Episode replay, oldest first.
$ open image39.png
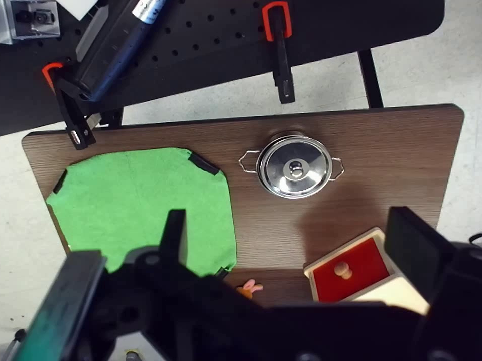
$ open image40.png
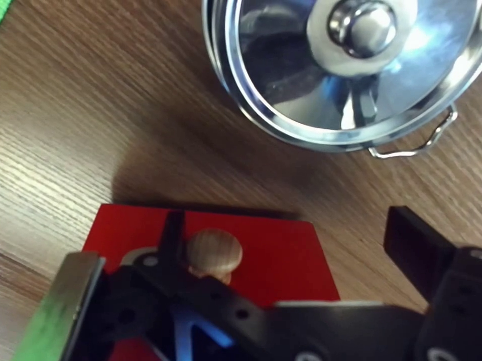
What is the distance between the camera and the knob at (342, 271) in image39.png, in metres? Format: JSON {"answer_m": 0.576}
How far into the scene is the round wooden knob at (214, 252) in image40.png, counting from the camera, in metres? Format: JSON {"answer_m": 0.167}
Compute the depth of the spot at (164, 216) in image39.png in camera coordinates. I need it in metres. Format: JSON {"answer_m": 0.615}
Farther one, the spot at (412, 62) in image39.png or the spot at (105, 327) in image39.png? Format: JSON {"answer": "spot at (412, 62) in image39.png"}
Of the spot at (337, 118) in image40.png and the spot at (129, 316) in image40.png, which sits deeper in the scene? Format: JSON {"answer": "spot at (337, 118) in image40.png"}
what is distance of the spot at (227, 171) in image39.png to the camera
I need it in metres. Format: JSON {"answer_m": 0.564}
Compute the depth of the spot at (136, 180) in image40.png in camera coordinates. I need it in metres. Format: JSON {"answer_m": 0.199}
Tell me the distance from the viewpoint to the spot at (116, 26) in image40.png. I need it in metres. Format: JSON {"answer_m": 0.156}
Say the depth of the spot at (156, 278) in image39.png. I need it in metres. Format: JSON {"answer_m": 0.104}
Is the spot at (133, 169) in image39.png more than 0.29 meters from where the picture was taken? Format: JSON {"answer": true}
